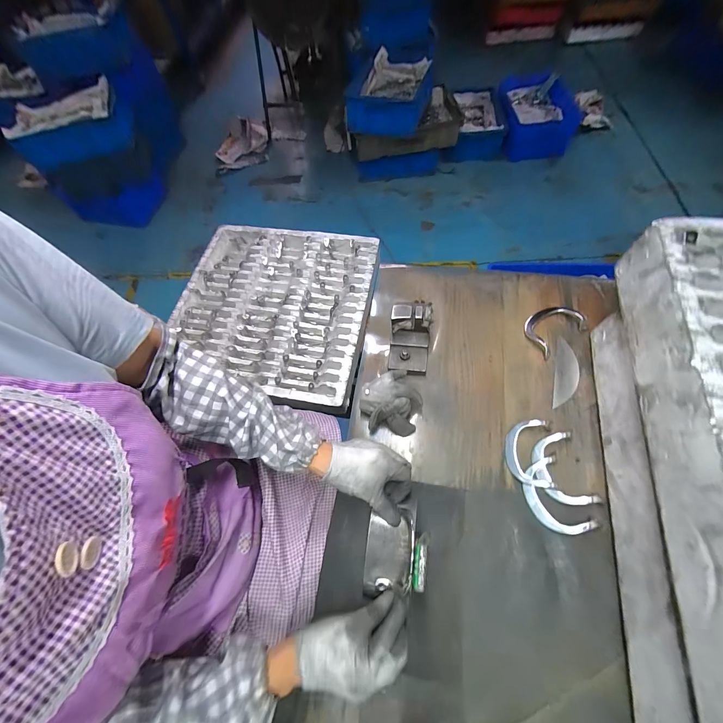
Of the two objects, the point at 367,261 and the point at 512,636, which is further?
the point at 367,261

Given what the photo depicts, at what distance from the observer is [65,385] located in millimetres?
213

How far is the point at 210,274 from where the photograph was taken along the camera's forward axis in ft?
3.176

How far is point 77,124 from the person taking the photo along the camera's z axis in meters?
1.451

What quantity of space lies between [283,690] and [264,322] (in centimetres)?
74.6

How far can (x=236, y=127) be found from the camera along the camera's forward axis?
6.957 feet

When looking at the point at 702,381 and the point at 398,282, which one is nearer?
the point at 702,381

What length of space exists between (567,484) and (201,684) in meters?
0.483

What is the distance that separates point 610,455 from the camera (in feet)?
1.374

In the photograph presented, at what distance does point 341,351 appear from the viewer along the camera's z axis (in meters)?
0.804

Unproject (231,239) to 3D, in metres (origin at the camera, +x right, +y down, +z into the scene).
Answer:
(-0.429, -0.404, 1.028)

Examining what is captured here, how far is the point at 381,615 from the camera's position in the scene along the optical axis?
13.77 inches

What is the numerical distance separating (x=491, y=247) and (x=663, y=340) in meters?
1.537

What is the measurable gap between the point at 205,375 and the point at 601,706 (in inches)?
22.67

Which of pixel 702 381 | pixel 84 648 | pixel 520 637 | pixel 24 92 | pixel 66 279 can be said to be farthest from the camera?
pixel 24 92

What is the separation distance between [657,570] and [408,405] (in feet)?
1.017

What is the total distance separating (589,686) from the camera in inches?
13.43

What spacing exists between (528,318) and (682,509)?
0.333m

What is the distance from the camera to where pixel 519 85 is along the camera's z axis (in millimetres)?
2046

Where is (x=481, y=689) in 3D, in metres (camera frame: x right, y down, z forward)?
(0.133, 0.362, 0.344)

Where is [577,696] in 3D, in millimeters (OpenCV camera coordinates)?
(236, 366, 340)

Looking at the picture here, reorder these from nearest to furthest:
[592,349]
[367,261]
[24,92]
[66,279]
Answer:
[66,279] < [592,349] < [367,261] < [24,92]

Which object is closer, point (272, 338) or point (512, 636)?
point (512, 636)
